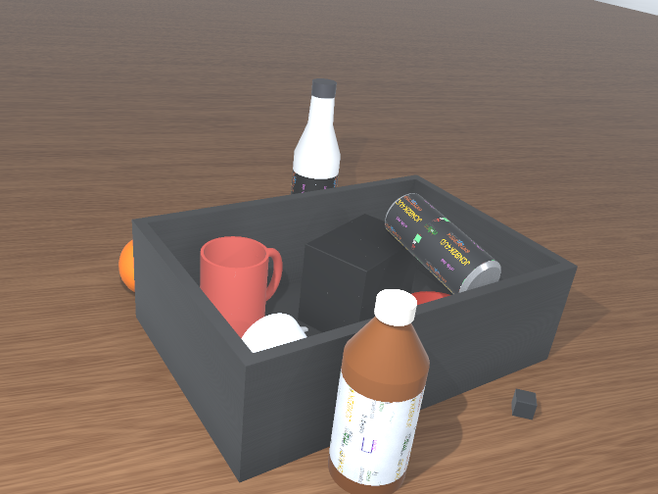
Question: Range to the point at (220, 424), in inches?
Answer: 21.2 inches

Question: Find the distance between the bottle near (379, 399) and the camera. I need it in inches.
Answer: 18.8 inches

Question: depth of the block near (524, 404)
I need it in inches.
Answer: 24.6 inches

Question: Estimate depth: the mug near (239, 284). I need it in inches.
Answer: 25.1 inches

